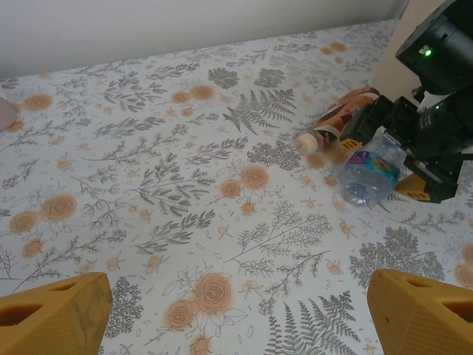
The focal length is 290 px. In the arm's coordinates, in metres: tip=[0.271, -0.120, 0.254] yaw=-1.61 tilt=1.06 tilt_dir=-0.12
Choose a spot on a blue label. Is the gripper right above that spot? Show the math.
Blue label: pixel (373, 163)
Going straight down, the gripper lands at: (210, 349)
Error right in the picture ≈ 0.206 m
Error up in the picture ≈ 0.210 m
Picture right, in the arm's axes = (cos(yaw), sin(yaw)) = (cos(-1.61), sin(-1.61)) = (-0.039, -0.999)
Picture up, in the arm's axes = (-sin(yaw), cos(yaw)) = (0.999, -0.039)
Move = error right * picture right + error up * picture up = 0.206 * (-0.039, -0.999) + 0.210 * (0.999, -0.039) = (0.202, -0.214) m
Target = tip + move = (0.271, -0.120) + (0.202, -0.214) = (0.473, -0.334) m
Distance to move = sqrt(0.202^2 + (-0.214)^2) = 0.294 m
Lined up (within 0.02 m)? 0.294 >= 0.02, so no
